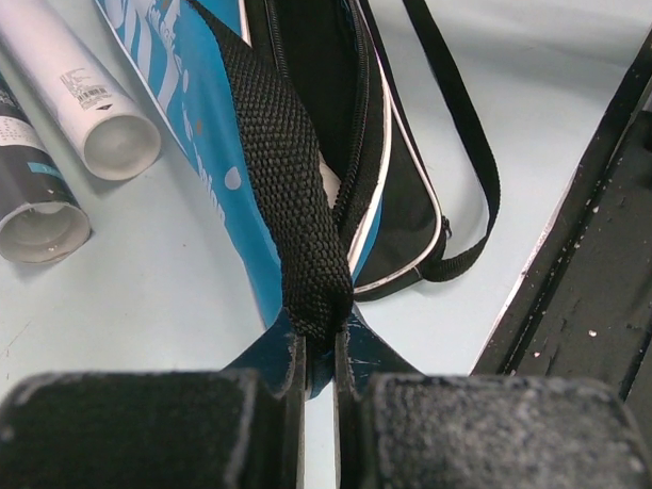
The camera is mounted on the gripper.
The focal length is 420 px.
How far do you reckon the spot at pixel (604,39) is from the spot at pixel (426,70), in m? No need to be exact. around 0.15 m
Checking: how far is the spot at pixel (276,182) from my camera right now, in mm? around 102 mm
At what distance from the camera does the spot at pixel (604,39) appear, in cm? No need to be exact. around 36 cm
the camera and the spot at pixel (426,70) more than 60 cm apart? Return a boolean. false
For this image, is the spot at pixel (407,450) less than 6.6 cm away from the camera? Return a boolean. true
